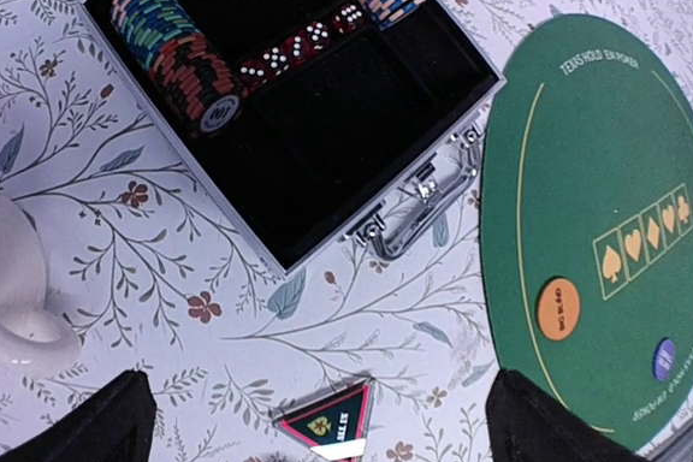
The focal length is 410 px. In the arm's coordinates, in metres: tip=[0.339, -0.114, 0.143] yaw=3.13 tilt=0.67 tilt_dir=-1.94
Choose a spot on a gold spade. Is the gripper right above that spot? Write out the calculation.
Gold spade: at (612, 262)
Where the gripper would land: (256, 321)
Offset right in the picture ≈ 0.313 m
Offset up in the picture ≈ 0.022 m
Picture right, in the arm's axes = (cos(yaw), sin(yaw)) = (cos(3.13), sin(3.13)) = (-1.000, 0.012)
Picture up, in the arm's axes = (-sin(yaw), cos(yaw)) = (-0.012, -1.000)
Move = offset right · picture right + offset up · picture up = 0.313 · (-1.000, 0.012) + 0.022 · (-0.012, -1.000) = (-0.313, -0.018) m
Target = tip + move = (0.339, -0.114) + (-0.313, -0.018) = (0.026, -0.132) m
Length of the move = √((-0.313)² + (-0.018)²) = 0.314 m
Lined up (within 0.02 m)? 0.314 ≥ 0.02, so no
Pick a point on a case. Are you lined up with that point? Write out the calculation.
Case: at (355, 147)
Where the gripper would land: (256, 321)
Offset right in the picture ≈ 0.060 m
Offset up in the picture ≈ 0.106 m
Picture right, in the arm's axes = (cos(yaw), sin(yaw)) = (cos(3.13), sin(3.13)) = (-1.000, 0.012)
Picture up, in the arm's axes = (-sin(yaw), cos(yaw)) = (-0.012, -1.000)
Move = offset right · picture right + offset up · picture up = 0.060 · (-1.000, 0.012) + 0.106 · (-0.012, -1.000) = (-0.061, -0.105) m
Target = tip + move = (0.339, -0.114) + (-0.061, -0.105) = (0.278, -0.219) m
Length of the move = √((-0.061)² + (-0.105)²) = 0.121 m
Lined up (within 0.02 m)? 0.121 ≥ 0.02, so no
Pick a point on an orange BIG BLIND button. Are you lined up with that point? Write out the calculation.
Orange BIG BLIND button: at (558, 307)
Where the gripper would land: (256, 321)
Offset right in the picture ≈ 0.230 m
Offset up in the picture ≈ -0.008 m (as if seen from straight overhead; perspective puts the point's pixel above the landing spot)
Picture right, in the arm's axes = (cos(yaw), sin(yaw)) = (cos(3.13), sin(3.13)) = (-1.000, 0.012)
Picture up, in the arm's axes = (-sin(yaw), cos(yaw)) = (-0.012, -1.000)
Move = offset right · picture right + offset up · picture up = 0.230 · (-1.000, 0.012) + (-0.008) · (-0.012, -1.000) = (-0.230, 0.011) m
Target = tip + move = (0.339, -0.114) + (-0.230, 0.011) = (0.109, -0.103) m
Length of the move = √((-0.230)² + 0.011²) = 0.230 m
Lined up (within 0.02 m)? 0.230 ≥ 0.02, so no
